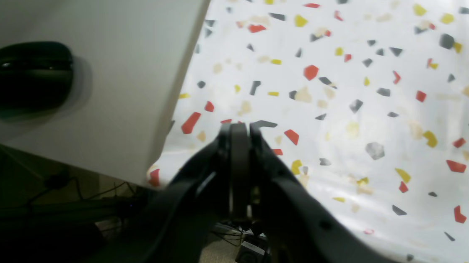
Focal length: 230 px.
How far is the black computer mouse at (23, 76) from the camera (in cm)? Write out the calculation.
True span: about 6.9 cm
Opposite edges: (21, 43), (26, 115)
Span in the image = sqrt((26 - 21)^2 + (115 - 43)^2) = 72 px
Distance = focal length * true span / span in the image = 230 * 6.9 / 72 = 22.0 cm
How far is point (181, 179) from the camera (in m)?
0.084
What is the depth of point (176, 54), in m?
0.218
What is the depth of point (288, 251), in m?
0.072
